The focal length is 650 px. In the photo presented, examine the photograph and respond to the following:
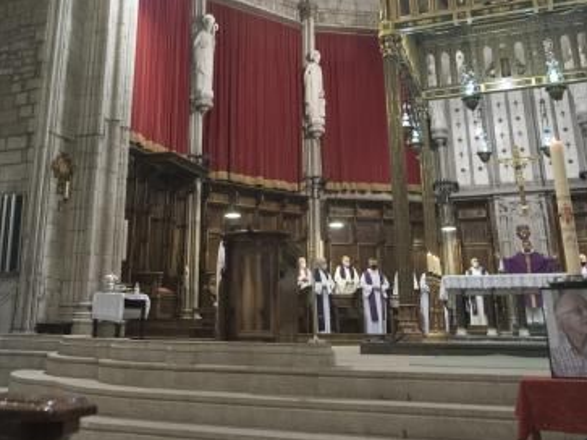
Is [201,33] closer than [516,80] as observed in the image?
No

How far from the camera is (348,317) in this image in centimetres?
1411

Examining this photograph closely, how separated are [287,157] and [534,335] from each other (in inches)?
288

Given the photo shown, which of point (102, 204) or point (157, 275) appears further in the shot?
point (157, 275)

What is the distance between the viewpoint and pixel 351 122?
15.4m

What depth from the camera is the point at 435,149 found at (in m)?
14.9

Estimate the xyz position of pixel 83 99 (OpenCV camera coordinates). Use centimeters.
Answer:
(-303, -174, 893)

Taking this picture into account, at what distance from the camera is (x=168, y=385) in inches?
222

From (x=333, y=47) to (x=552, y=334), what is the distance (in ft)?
42.4

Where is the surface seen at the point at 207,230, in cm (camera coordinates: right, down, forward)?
(-177, 13, 1306)

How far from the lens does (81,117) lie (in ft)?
29.1

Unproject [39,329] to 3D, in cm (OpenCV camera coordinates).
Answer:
(-315, 129, 805)

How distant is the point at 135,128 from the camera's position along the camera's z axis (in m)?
11.6

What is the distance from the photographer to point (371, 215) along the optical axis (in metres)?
15.1

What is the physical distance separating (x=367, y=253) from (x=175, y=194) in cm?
470

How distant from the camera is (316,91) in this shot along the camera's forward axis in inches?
579

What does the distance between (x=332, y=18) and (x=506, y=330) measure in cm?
837

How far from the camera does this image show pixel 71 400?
5.38 ft

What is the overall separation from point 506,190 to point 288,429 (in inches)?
434

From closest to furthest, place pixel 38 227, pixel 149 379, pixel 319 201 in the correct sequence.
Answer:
pixel 149 379
pixel 38 227
pixel 319 201

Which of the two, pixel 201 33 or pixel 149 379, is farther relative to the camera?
pixel 201 33

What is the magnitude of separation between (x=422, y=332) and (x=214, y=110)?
743cm

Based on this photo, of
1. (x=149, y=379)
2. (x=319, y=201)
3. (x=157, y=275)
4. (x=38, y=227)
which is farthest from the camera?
(x=319, y=201)
